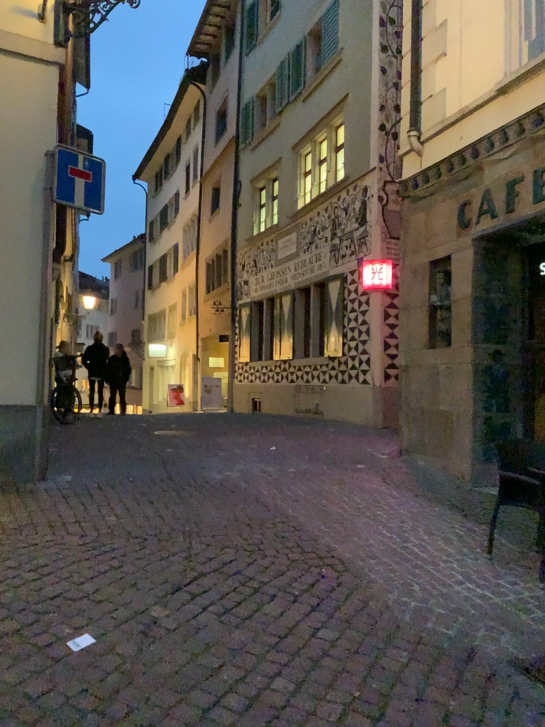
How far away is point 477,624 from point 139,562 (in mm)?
1905

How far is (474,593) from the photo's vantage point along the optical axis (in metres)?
3.50

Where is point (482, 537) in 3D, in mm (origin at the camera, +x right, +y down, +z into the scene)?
(1556, 1334, 4445)

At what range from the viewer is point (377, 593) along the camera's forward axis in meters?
3.43

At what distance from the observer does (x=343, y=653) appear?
273cm

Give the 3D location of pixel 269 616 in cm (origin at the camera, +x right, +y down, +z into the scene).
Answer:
(-1, 131, 303)

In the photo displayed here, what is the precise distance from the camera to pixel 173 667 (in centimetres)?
247

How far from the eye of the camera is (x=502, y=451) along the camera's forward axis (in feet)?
13.4

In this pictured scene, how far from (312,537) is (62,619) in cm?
202

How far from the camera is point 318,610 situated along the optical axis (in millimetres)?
3152

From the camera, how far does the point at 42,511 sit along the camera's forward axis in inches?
174

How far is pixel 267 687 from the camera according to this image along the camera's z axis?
241 cm

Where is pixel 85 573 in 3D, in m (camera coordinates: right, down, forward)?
(-1.02, 1.20, 3.31)

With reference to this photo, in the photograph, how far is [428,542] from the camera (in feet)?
14.1
